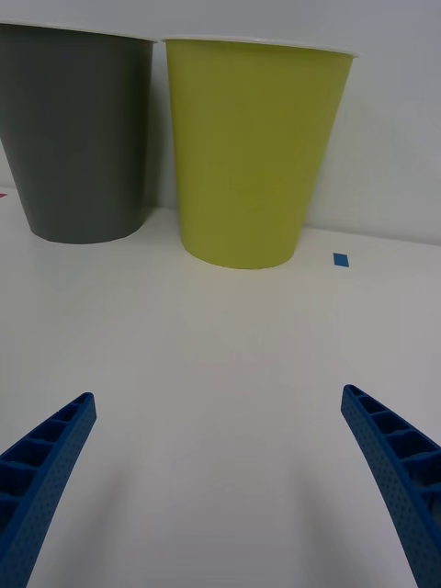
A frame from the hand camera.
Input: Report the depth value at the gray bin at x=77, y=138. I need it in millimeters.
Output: 388 mm
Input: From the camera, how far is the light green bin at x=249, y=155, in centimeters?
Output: 35.8 cm
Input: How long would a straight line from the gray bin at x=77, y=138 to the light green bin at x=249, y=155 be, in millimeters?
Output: 189 mm
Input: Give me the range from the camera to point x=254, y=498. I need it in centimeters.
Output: 20.8 cm
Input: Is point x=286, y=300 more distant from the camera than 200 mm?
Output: Yep
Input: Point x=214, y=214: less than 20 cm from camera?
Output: Nope
